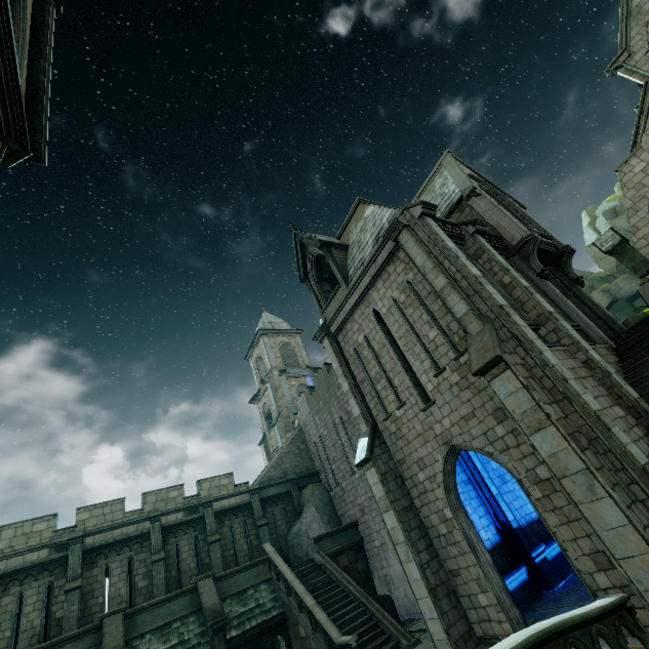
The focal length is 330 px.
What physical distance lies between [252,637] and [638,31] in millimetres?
36906

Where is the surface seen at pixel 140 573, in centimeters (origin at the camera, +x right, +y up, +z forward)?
(-932, -1264, 1668)

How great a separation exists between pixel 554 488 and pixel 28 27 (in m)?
17.4

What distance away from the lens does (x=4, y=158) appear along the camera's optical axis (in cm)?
727

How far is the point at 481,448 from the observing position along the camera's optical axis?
1008cm

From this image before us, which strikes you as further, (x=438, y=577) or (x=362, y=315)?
(x=362, y=315)

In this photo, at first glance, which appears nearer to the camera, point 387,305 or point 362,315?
point 387,305

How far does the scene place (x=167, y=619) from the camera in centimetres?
1372

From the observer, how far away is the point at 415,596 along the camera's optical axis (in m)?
10.8

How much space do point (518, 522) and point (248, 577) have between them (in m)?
12.5

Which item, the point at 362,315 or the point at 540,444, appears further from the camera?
the point at 362,315

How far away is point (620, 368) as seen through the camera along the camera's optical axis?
462 inches

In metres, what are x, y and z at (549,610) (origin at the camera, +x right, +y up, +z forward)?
(6.92, -8.79, 10.11)

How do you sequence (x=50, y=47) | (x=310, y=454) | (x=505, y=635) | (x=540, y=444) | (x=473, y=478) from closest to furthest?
(x=540, y=444) < (x=50, y=47) < (x=505, y=635) < (x=473, y=478) < (x=310, y=454)

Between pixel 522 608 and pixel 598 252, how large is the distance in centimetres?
4241

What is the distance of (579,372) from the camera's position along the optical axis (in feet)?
32.7

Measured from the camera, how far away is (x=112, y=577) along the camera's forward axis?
16153 millimetres

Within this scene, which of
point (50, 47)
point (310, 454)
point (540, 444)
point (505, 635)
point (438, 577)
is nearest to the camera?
point (540, 444)

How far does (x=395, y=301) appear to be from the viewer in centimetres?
1333

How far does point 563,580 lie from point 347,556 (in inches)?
415

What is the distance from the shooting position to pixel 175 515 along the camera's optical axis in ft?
61.5

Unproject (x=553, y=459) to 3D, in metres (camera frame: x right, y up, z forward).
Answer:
(5.25, -3.09, 7.53)

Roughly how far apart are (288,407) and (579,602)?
946 inches
